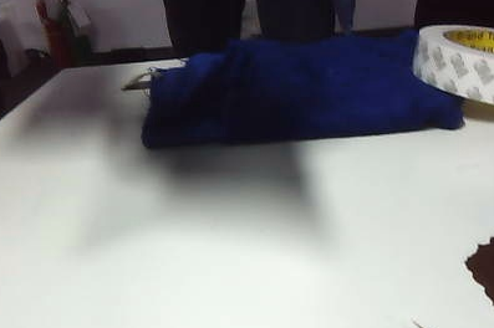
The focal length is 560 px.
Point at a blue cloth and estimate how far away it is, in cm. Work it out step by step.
Pixel: (259, 91)
Opposite edges: (151, 96), (420, 81)
Size in the image = √((420 - 151)² + (96 - 81)²) = 269 px
Real size ≈ 19.5 cm
Distance from the camera = focal length · real size / size in the image = 560 · 19.5 / 269 = 40.6 cm
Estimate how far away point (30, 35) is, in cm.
259.9
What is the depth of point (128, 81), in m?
0.487
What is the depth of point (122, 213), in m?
0.294
